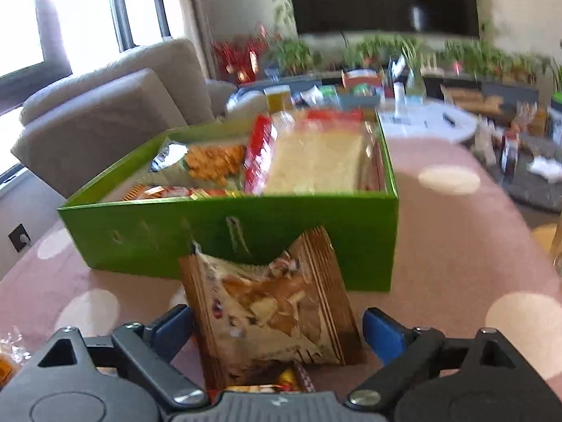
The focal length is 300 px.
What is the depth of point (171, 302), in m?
0.203
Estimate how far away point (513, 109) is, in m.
1.713
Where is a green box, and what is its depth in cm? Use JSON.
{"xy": [143, 238], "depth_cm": 20.4}
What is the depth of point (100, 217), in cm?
20.4
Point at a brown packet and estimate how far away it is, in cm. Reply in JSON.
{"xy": [288, 309], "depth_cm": 12.9}
